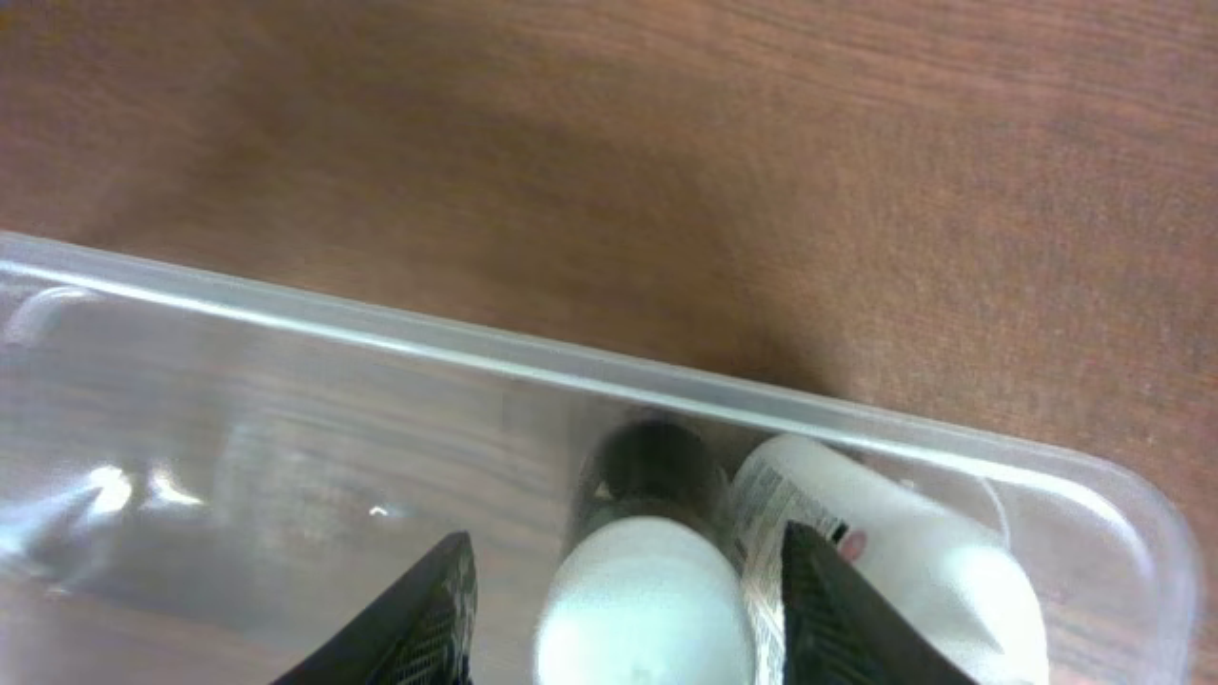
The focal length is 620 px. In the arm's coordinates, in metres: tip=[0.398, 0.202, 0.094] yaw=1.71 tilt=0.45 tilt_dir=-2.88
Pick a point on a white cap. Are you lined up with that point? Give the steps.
White cap: at (644, 619)
Where the gripper would land: (602, 567)
Offset right in the image ≈ 0.006 m
Offset up in the image ≈ -0.002 m
Image right, in the arm's axes = (cos(yaw), sin(yaw)) = (cos(1.71), sin(1.71)) = (-0.139, 0.990)
Image up, in the arm's axes = (-sin(yaw), cos(yaw)) = (-0.990, -0.139)
Move = offset right · image right + offset up · image up = 0.006 · (-0.139, 0.990) + (-0.002) · (-0.990, -0.139) = (0.001, 0.006) m
Goal = tip + move = (0.398, 0.202) + (0.001, 0.006) = (0.399, 0.208) m
Length of the move = √(0.001² + 0.006²) = 0.006 m
Lined up (within 0.02 m)? 0.006 < 0.02, so yes
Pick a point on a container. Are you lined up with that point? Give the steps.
Container: at (259, 430)
Where the gripper would land: (602, 567)
Offset right in the image ≈ -0.123 m
Offset up in the image ≈ 0.004 m
Image right, in the arm's axes = (cos(yaw), sin(yaw)) = (cos(1.71), sin(1.71)) = (-0.139, 0.990)
Image up, in the arm's axes = (-sin(yaw), cos(yaw)) = (-0.990, -0.139)
Move = offset right · image right + offset up · image up = -0.123 · (-0.139, 0.990) + 0.004 · (-0.990, -0.139) = (0.013, -0.122) m
Goal = tip + move = (0.398, 0.202) + (0.013, -0.122) = (0.411, 0.080) m
Length of the move = √(0.013² + (-0.122)²) = 0.123 m
Lined up (within 0.02 m)? 0.123 ≥ 0.02, so no
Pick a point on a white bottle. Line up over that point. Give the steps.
White bottle: at (923, 552)
Where the gripper would land: (602, 567)
Offset right in the image ≈ 0.051 m
Offset up in the image ≈ 0.002 m
Image right, in the arm's axes = (cos(yaw), sin(yaw)) = (cos(1.71), sin(1.71)) = (-0.139, 0.990)
Image up, in the arm's axes = (-sin(yaw), cos(yaw)) = (-0.990, -0.139)
Move = offset right · image right + offset up · image up = 0.051 · (-0.139, 0.990) + 0.002 · (-0.990, -0.139) = (-0.009, 0.050) m
Goal = tip + move = (0.398, 0.202) + (-0.009, 0.050) = (0.389, 0.252) m
Length of the move = √((-0.009)² + 0.050²) = 0.051 m
Already lined up (within 0.02 m)? 0.051 ≥ 0.02, so no
